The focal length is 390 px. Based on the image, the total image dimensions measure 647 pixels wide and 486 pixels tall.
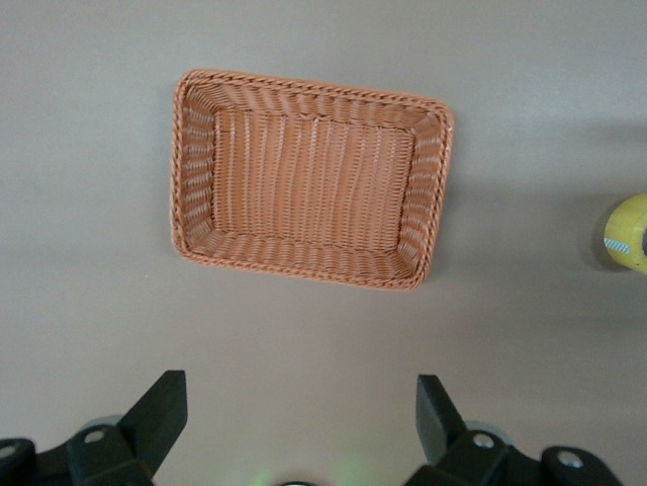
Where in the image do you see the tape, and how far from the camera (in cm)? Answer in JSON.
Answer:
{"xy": [629, 235], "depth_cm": 51.2}

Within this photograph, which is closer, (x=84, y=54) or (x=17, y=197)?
(x=84, y=54)

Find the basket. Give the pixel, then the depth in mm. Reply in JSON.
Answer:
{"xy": [192, 162], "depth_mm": 516}

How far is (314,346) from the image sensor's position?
0.610 m

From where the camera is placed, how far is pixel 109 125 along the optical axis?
54.2 cm

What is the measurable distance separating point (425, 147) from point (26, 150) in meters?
0.557

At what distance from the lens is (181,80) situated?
468mm

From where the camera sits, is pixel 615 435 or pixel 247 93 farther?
pixel 615 435

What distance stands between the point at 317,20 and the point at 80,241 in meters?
0.464

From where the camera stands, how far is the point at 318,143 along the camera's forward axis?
533mm

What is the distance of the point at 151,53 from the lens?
1.700ft

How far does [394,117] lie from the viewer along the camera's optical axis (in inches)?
19.62

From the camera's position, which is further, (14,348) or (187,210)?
(14,348)

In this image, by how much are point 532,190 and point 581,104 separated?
0.125 m

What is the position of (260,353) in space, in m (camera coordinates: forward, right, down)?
(0.616, -0.104, 0.167)

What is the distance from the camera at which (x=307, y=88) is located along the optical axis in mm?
467

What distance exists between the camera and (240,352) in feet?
2.023

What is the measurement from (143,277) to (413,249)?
0.405 metres

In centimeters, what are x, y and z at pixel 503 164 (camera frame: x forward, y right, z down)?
(53.6, 24.4, -11.4)
